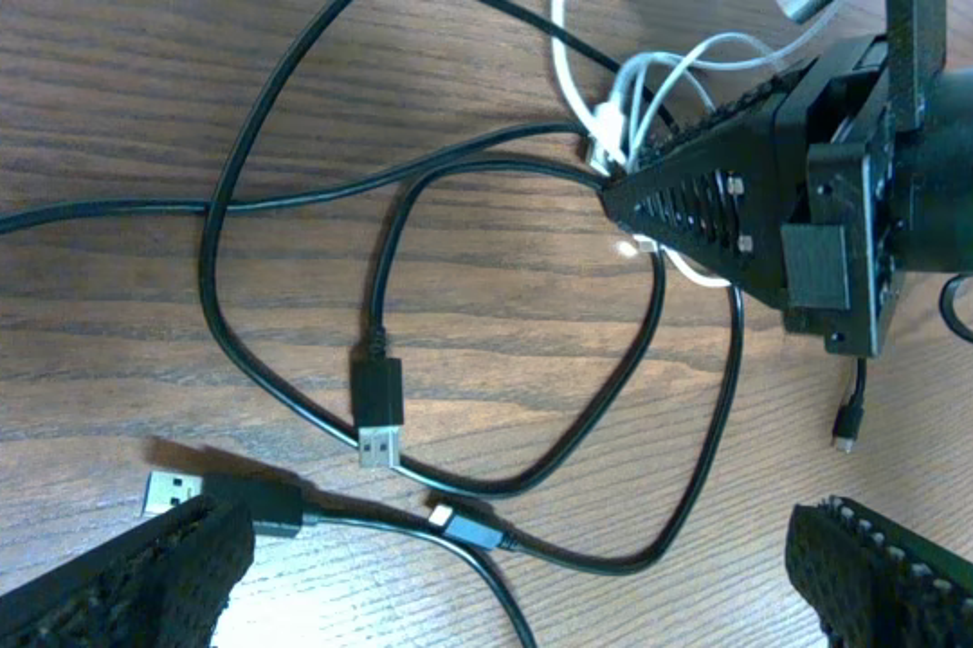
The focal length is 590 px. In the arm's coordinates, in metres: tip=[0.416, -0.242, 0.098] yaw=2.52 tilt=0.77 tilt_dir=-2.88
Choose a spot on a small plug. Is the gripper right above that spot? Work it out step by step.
Small plug: pixel (458, 528)
Where the gripper would land: (349, 461)
Gap right in the picture: about 0.037 m
Gap up in the picture: about -0.024 m
Picture right, in the arm's axes = (cos(yaw), sin(yaw)) = (cos(2.52), sin(2.52)) = (-0.813, 0.582)
Picture up, in the arm's axes = (-sin(yaw), cos(yaw)) = (-0.582, -0.813)
Move = gap right * picture right + gap up * picture up = 0.037 * (-0.813, 0.582) + (-0.024) * (-0.582, -0.813) = (-0.016, 0.041) m
Target = tip + move = (0.416, -0.242) + (-0.016, 0.041) = (0.400, -0.201) m
Length of the move = sqrt((-0.016)^2 + 0.041^2) = 0.044 m
Lined up (within 0.02 m)? 0.044 >= 0.02, so no
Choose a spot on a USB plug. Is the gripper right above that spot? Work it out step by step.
USB plug: pixel (373, 400)
Where the gripper would land: (349, 461)
Gap right in the picture: about 0.005 m
Gap up in the picture: about 0.020 m
Picture right, in the arm's axes = (cos(yaw), sin(yaw)) = (cos(2.52), sin(2.52)) = (-0.813, 0.582)
Picture up, in the arm's axes = (-sin(yaw), cos(yaw)) = (-0.582, -0.813)
Move = gap right * picture right + gap up * picture up = 0.005 * (-0.813, 0.582) + 0.020 * (-0.582, -0.813) = (-0.016, -0.013) m
Target = tip + move = (0.416, -0.242) + (-0.016, -0.013) = (0.400, -0.255) m
Length of the move = sqrt((-0.016)^2 + (-0.013)^2) = 0.021 m
Lined up (within 0.02 m)? 0.021 >= 0.02, so no
